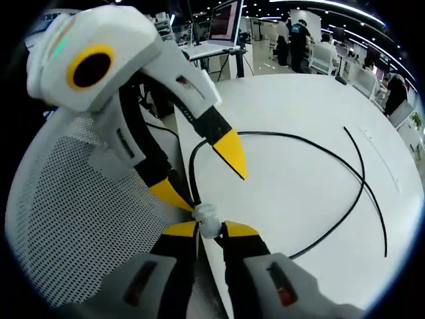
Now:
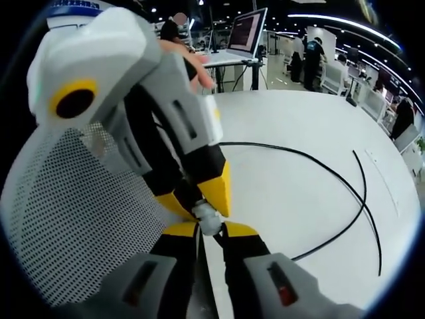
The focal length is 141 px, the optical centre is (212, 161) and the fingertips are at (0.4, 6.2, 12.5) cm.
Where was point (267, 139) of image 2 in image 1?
[258, 126]
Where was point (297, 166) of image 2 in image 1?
[292, 150]
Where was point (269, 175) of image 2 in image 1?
[264, 163]
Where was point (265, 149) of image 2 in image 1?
[258, 137]
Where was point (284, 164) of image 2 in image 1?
[278, 150]
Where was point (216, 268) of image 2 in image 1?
[218, 267]
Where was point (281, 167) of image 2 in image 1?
[275, 154]
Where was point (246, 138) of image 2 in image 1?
[236, 128]
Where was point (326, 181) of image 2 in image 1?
[323, 163]
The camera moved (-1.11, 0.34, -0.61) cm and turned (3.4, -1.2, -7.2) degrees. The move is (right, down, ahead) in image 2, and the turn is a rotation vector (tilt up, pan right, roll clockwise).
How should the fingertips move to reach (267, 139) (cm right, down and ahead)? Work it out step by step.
In image 1: (258, 126)
Lens distortion: small
Corrected for the turn = (258, 126) rotated by (-3.4, 1.2, 7.2) degrees = (264, 141)
Shift in x = 264 − 267 = -3 px, too small to triangulate
Estimated depth ≈ 32.2 cm
Right of the camera ≈ 13.4 cm
Down from the camera ≈ -5.2 cm
Offset = (right, down, depth) − fingertips = (13.4, -5.2, 32.2) − (0.4, 6.2, 12.5) = (13.0, -11.4, 19.7) cm
Between the fingers? no
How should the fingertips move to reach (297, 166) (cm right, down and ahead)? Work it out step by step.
In image 1: (292, 150)
Lens distortion: too large to triangulate
Estimated depth ≈ 26.2 cm
Right of the camera ≈ 18.2 cm
Down from the camera ≈ 1.2 cm
Offset = (right, down, depth) − fingertips = (18.2, 1.2, 26.2) − (0.4, 6.2, 12.5) = (17.8, -5.0, 13.7) cm
Between the fingers? no
